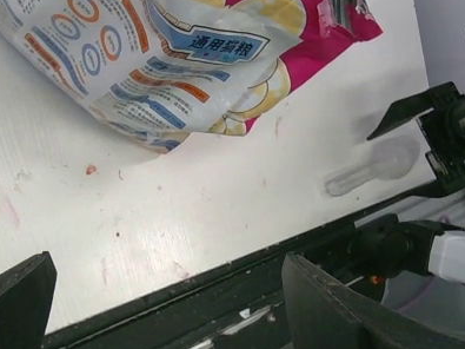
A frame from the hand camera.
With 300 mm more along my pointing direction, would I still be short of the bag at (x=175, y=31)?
No.
